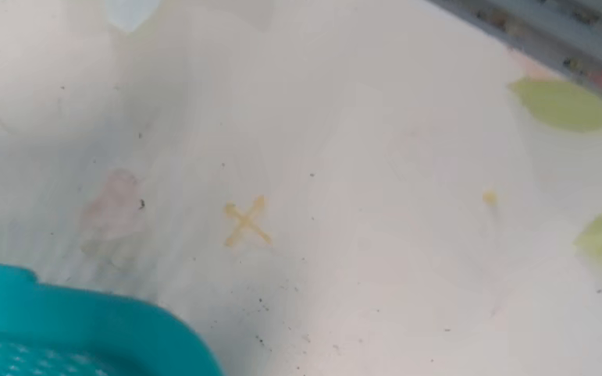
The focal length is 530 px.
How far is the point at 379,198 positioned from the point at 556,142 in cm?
6.6

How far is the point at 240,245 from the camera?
23.7 centimetres

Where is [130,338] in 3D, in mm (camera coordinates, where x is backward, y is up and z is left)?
(-122, -35, 42)

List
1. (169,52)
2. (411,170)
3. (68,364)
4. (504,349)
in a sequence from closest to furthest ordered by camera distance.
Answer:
(68,364) → (504,349) → (411,170) → (169,52)

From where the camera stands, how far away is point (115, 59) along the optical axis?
0.277 m

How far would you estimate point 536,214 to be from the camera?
0.765ft

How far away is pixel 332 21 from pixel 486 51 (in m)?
0.065

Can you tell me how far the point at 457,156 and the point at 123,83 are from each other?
0.523ft

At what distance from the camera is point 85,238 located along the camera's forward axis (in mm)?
244

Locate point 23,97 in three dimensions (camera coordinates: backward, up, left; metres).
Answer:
(-0.275, 0.048, 0.152)

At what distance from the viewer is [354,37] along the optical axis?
26.7cm

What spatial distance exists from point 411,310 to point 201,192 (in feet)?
0.334

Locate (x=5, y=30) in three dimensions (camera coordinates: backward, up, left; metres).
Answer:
(-0.291, 0.087, 0.171)

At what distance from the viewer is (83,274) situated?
0.238m

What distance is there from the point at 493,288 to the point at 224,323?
0.105m

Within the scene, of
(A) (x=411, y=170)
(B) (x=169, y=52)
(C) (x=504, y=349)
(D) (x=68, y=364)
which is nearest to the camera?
(D) (x=68, y=364)

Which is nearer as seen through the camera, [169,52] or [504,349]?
[504,349]

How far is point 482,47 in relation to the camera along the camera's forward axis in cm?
26.0

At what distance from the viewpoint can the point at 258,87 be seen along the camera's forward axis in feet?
0.863

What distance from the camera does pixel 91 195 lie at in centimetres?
25.2

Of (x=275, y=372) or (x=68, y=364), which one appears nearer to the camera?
(x=68, y=364)

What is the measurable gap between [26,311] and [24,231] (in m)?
0.143
